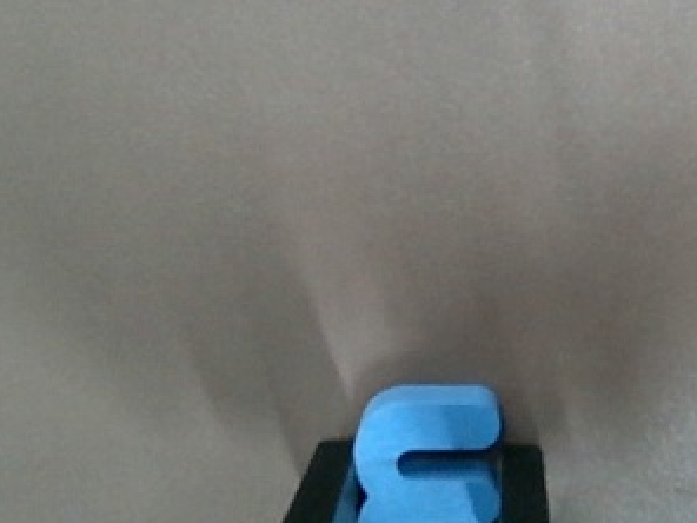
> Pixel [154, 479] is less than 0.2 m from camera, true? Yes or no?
yes
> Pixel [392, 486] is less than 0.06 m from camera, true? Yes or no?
no
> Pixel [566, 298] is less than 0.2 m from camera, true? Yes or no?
yes
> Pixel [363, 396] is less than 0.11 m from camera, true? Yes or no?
no
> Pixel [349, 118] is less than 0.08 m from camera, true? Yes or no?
no
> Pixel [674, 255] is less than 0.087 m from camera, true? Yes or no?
no
